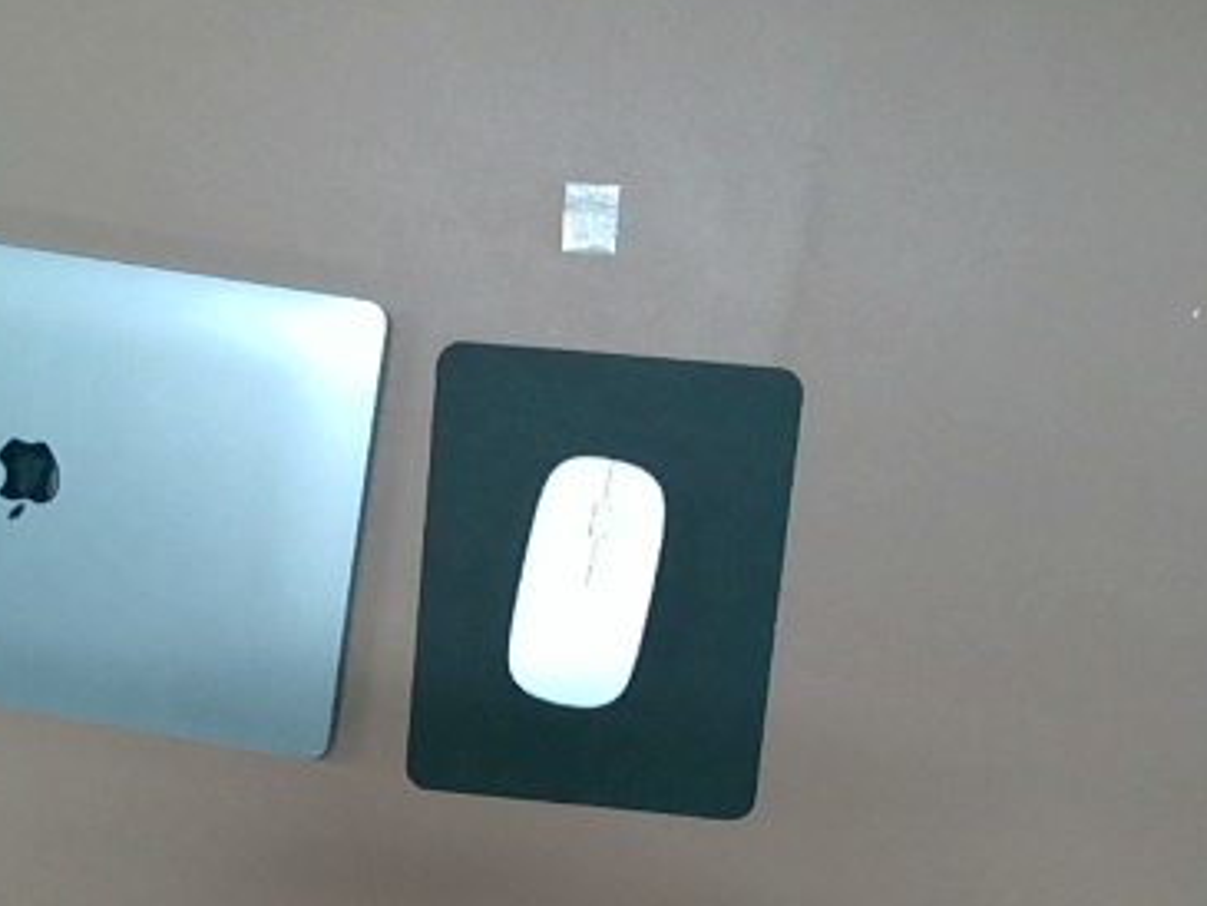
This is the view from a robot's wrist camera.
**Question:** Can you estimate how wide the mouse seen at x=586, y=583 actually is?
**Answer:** About 5.8 cm

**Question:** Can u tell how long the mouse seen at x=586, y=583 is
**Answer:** About 11.5 cm

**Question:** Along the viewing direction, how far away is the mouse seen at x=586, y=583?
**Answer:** About 58.4 cm

